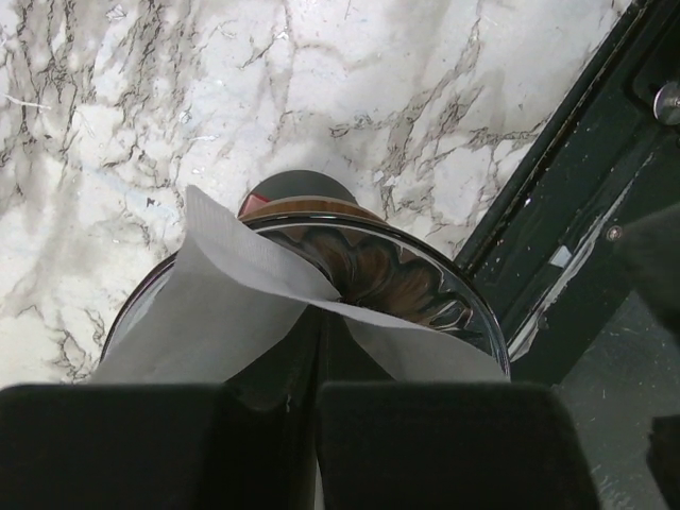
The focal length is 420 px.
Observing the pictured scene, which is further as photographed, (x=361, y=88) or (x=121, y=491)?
(x=361, y=88)

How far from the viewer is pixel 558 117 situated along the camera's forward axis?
29.3cm

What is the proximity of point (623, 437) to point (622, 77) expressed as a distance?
1.029 ft

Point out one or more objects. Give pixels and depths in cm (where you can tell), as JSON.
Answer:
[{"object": "table", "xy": [352, 85], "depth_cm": 27.4}, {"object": "coffee filter", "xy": [213, 296]}, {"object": "dripper", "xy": [393, 271], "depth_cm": 14.5}]

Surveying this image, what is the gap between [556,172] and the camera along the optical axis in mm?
306

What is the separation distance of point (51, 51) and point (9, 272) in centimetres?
15.3

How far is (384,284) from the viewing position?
147mm

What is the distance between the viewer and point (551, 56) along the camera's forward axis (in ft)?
0.918

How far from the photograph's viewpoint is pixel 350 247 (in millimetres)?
142

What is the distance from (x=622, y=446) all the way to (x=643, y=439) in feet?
0.069

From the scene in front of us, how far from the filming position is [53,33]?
251 millimetres

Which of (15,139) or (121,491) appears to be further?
(15,139)

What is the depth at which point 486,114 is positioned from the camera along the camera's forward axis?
287 millimetres

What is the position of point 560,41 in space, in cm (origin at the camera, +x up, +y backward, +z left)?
(14.7, -27.7, -14.6)

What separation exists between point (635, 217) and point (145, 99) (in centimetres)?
36.3

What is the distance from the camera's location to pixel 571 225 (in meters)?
0.318

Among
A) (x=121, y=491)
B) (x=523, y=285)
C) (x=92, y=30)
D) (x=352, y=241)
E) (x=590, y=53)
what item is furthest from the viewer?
(x=523, y=285)

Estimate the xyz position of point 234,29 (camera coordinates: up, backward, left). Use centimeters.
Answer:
(14.5, -25.9, 6.8)
